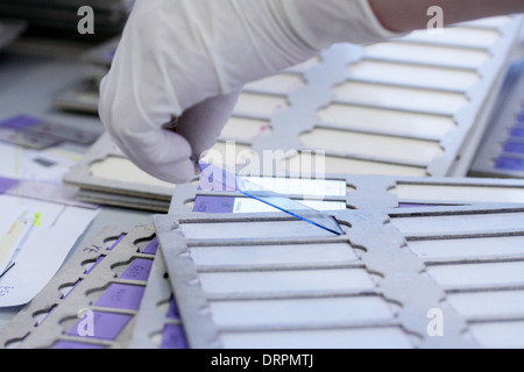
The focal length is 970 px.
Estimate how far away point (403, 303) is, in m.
0.39
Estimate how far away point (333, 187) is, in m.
0.49
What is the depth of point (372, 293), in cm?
40.0
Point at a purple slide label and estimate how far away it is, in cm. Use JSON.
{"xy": [121, 297], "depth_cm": 41.6}
